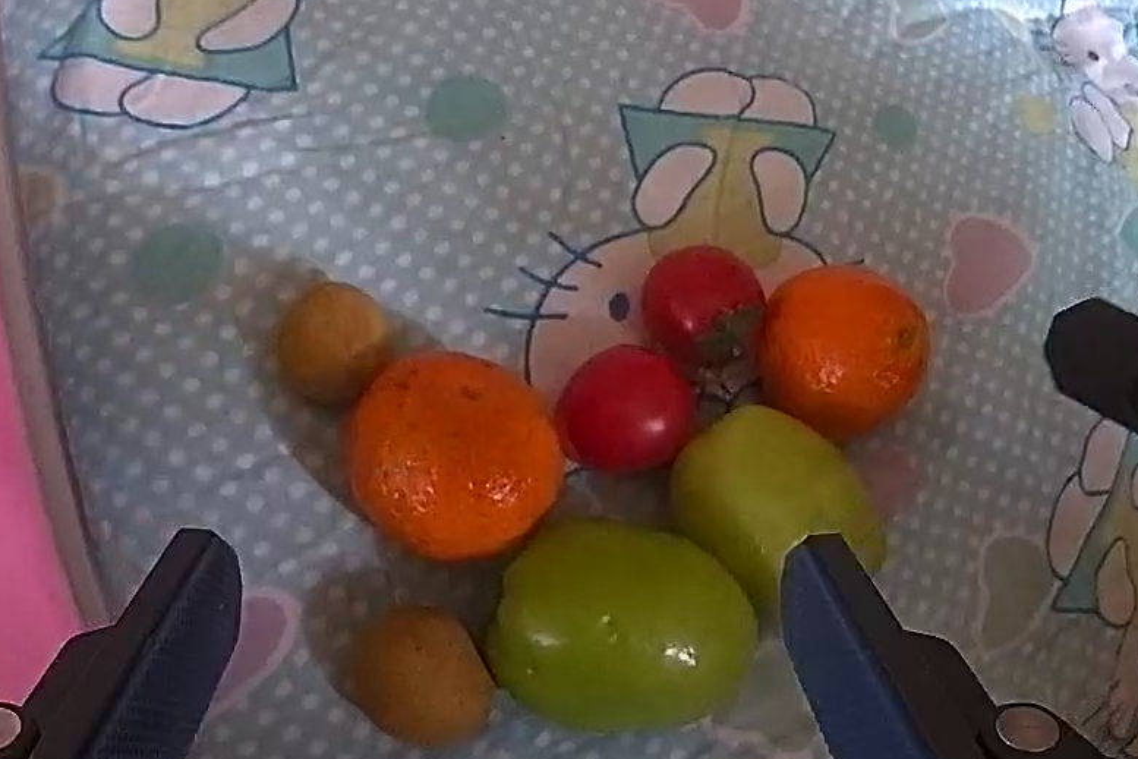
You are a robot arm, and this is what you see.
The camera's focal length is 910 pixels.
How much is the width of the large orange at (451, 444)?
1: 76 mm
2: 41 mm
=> 2
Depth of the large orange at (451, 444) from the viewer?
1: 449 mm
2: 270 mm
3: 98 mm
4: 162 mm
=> 4
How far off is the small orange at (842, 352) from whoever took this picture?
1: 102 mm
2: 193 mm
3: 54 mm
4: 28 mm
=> 2
